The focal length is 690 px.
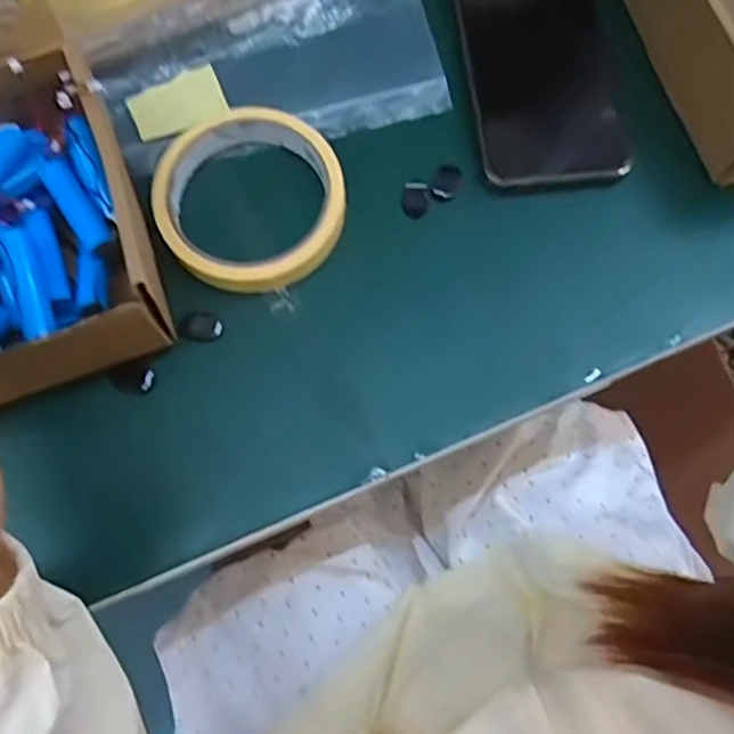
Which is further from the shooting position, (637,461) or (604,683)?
(637,461)

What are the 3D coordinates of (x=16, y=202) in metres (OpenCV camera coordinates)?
(-0.164, -0.077, 0.324)

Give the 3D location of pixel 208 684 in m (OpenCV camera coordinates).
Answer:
(-0.100, 0.201, 0.437)

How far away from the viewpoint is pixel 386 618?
43.6cm

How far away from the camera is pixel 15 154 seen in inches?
12.70

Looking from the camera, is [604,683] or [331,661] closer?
[604,683]

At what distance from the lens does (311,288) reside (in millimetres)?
348

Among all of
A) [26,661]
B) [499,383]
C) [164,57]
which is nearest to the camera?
[26,661]

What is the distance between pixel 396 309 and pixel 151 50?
0.196 meters

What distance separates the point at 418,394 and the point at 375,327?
0.134 feet

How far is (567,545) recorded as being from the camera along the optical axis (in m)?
0.441

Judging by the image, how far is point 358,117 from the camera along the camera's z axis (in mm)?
372

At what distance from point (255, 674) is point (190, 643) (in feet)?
0.165

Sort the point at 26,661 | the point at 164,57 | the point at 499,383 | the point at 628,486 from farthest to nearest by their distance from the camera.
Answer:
the point at 628,486 > the point at 164,57 > the point at 499,383 > the point at 26,661

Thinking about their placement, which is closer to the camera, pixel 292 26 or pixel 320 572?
pixel 292 26

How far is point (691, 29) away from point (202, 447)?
1.063 feet

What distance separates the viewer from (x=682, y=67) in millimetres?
364

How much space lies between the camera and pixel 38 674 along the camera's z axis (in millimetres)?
227

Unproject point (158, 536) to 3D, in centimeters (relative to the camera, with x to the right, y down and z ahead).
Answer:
(-10.6, 8.6, 35.2)

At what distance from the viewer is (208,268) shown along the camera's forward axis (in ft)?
1.085

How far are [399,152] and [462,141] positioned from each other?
33mm

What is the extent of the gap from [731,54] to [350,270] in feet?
0.683

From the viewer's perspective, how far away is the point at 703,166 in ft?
1.216
